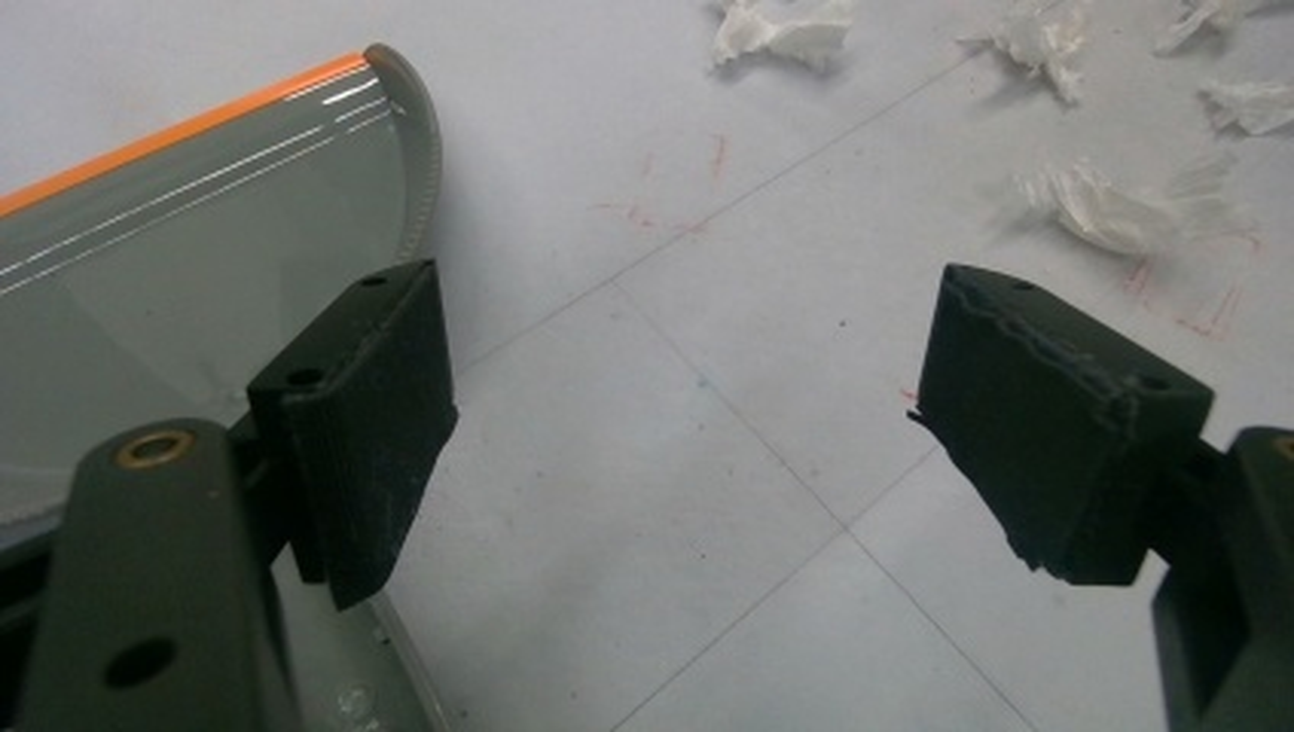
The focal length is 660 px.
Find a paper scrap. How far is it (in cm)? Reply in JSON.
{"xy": [801, 38], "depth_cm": 24.1}
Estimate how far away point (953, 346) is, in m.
0.099
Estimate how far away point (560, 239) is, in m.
0.201
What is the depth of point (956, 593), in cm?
14.8
